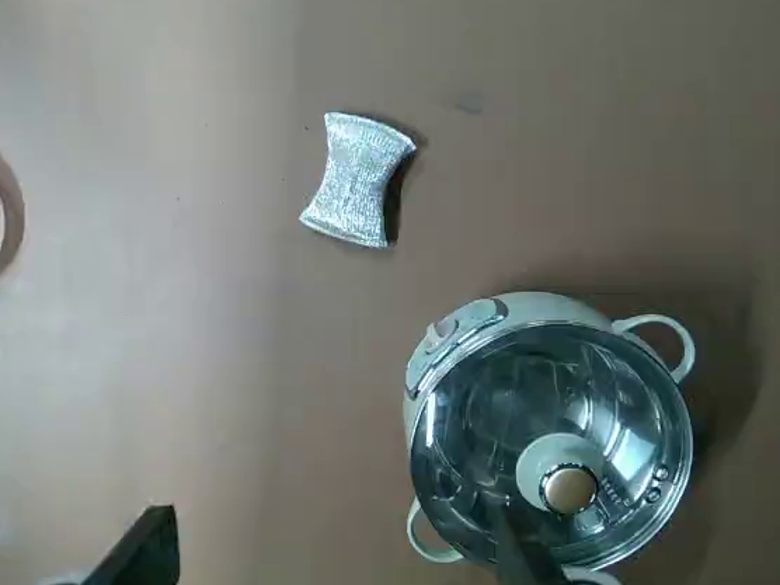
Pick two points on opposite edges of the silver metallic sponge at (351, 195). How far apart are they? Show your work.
Physical size ≈ 11.8 cm
Edges: (340, 237), (373, 121)
Size in the image = √((373 − 340)² + (237 − 121)²) = 121 px
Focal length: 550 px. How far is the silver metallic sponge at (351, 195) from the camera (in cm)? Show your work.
Distance = focal length × physical size / size in the image = 550 × 11.8 / 121 = 53.6 cm
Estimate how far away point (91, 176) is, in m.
0.566
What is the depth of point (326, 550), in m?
0.650
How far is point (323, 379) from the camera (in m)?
0.601
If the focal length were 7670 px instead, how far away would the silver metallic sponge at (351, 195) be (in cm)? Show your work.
Distance = focal length × physical size / size in the image = 7670 × 11.8 / 121 = 748.0 cm
